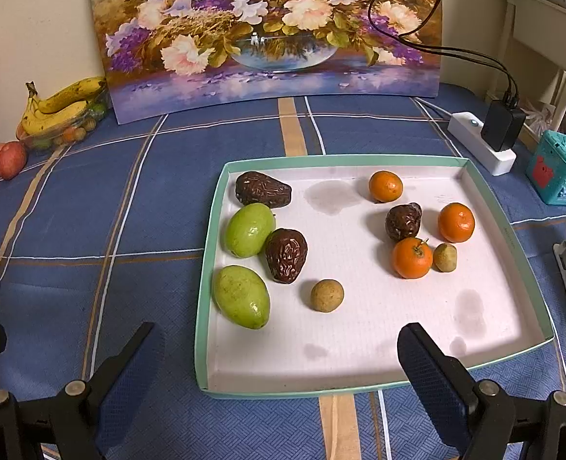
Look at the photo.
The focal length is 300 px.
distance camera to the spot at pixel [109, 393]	62 mm
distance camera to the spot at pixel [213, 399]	190 mm
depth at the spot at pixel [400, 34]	384 mm
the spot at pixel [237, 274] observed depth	216 mm
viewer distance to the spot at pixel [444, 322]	213 mm
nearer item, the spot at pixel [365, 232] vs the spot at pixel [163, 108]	the spot at pixel [365, 232]
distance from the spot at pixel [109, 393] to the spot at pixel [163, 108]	492 mm
